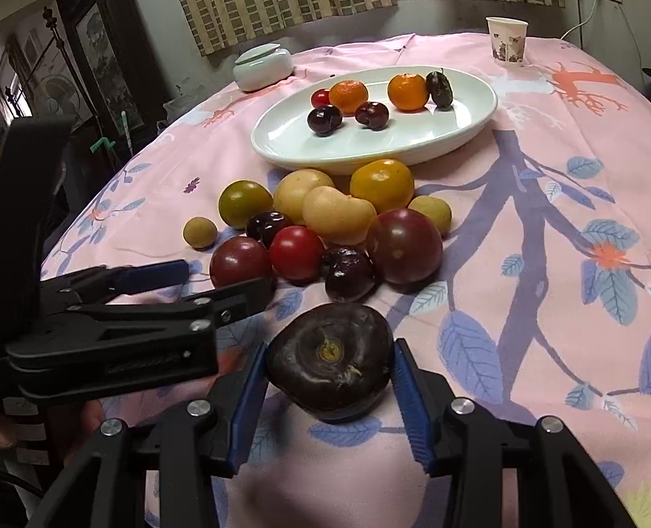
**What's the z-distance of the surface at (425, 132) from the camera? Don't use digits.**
Twenty-seven centimetres

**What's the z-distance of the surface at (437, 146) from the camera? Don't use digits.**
Twenty-one centimetres

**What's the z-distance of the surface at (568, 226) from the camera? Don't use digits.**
Fifteen centimetres

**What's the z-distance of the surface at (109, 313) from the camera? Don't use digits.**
Ten centimetres

